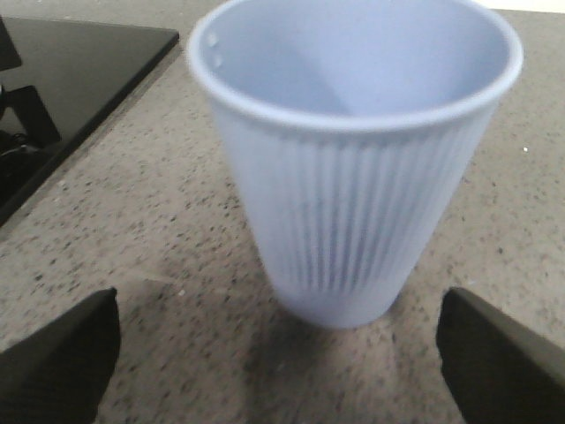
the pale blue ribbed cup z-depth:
6.4 inches
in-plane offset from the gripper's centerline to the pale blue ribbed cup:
Right by 1.0 inches, up by 1.9 inches
